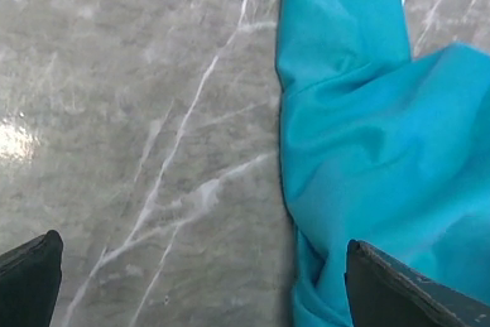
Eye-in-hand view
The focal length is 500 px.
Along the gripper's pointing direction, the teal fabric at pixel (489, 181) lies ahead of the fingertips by 78 millimeters.
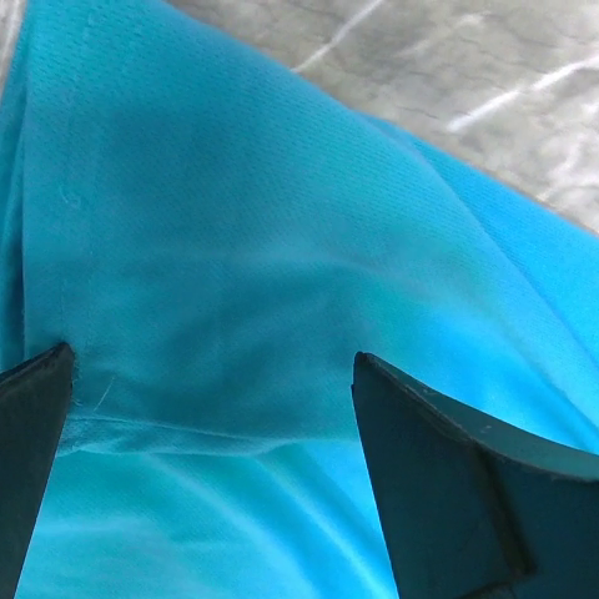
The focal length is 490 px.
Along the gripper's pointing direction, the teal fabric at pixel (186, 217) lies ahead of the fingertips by 31 millimeters.
